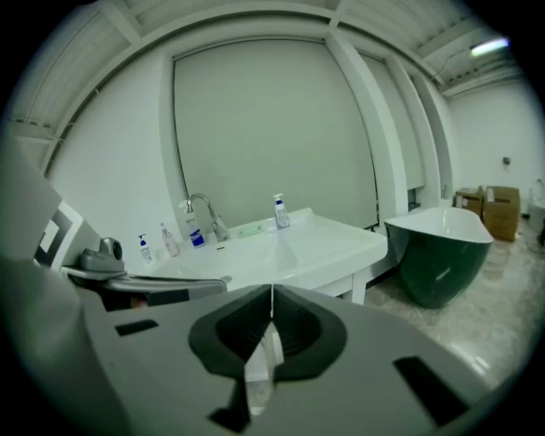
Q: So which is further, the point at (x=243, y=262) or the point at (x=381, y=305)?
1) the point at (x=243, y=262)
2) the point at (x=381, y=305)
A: 2) the point at (x=381, y=305)
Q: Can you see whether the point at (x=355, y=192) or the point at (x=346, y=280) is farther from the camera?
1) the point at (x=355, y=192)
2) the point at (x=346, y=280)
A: 1) the point at (x=355, y=192)
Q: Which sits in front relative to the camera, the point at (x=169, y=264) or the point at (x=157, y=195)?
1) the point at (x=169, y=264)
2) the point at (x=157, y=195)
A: 1) the point at (x=169, y=264)
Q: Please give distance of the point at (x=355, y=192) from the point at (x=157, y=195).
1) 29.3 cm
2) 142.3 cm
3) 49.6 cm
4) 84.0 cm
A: 2) 142.3 cm
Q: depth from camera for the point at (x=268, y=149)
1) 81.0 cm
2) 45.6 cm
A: 1) 81.0 cm
